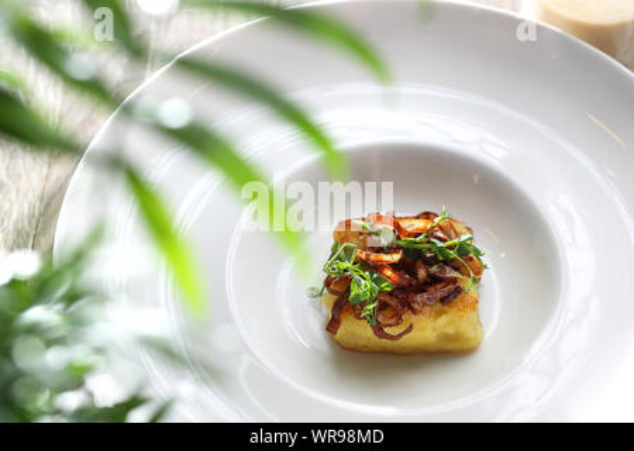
The food portion on plate width?
0.062m.

What would you say the width of the microgreen sprout located at 358,279 is?
0.025m.

Can you tell how far the food portion on plate is from the camera?
0.445m.

